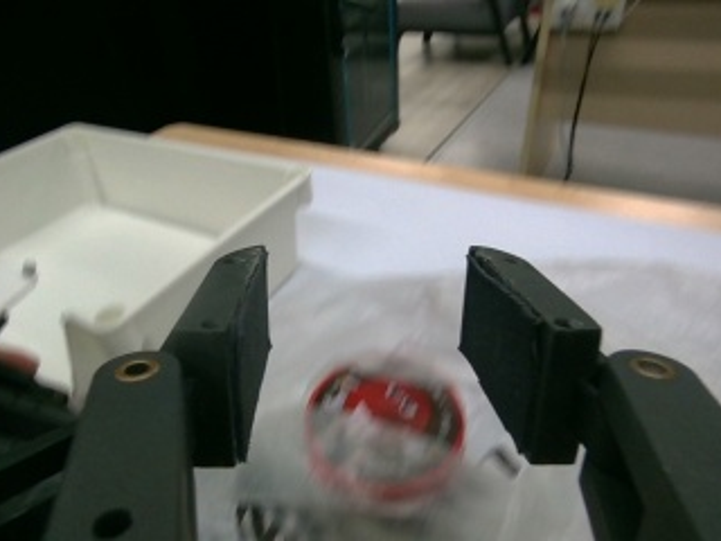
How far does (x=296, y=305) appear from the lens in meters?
0.364

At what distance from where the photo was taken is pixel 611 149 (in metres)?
2.008

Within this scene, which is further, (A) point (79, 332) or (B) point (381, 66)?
(B) point (381, 66)

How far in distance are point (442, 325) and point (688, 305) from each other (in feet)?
0.553

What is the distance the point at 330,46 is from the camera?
1.487 metres

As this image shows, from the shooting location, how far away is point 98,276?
1.344ft

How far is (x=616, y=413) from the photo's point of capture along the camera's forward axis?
65mm

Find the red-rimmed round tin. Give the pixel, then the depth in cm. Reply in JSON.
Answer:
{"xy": [381, 431], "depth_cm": 19.0}

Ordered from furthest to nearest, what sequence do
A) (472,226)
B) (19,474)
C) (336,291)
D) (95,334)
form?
(472,226) > (336,291) > (95,334) > (19,474)

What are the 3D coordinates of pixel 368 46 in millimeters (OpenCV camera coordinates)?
(26, -803, 1749)

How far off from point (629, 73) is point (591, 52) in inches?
4.46

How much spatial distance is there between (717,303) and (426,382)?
25.5 centimetres

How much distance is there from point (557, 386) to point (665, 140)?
2.350 m

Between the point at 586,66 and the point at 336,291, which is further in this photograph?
the point at 586,66

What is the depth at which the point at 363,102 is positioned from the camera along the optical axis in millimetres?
1819

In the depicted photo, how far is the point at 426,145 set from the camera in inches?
83.36

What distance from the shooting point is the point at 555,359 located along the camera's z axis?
7.5 cm

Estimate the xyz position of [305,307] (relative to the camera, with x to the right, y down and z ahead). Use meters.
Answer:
(-0.041, 0.027, 0.360)
